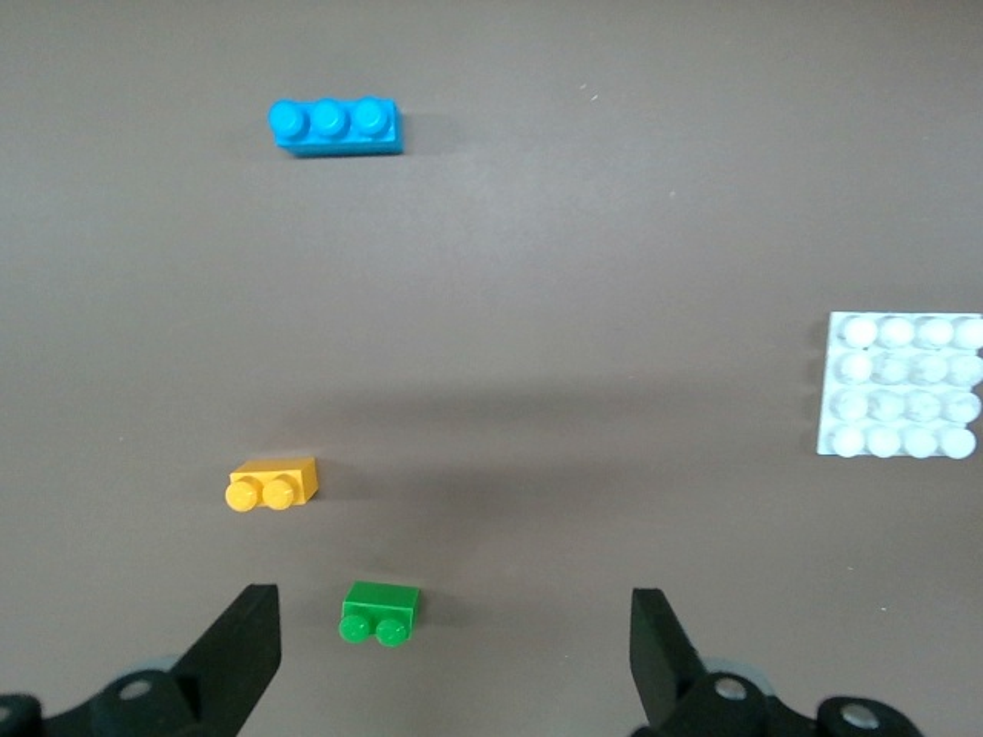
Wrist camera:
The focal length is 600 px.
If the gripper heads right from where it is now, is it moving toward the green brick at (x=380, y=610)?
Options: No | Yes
No
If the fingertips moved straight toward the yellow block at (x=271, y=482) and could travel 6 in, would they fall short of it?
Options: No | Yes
Yes
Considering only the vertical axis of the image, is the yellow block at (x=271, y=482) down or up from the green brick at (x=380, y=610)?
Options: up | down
up
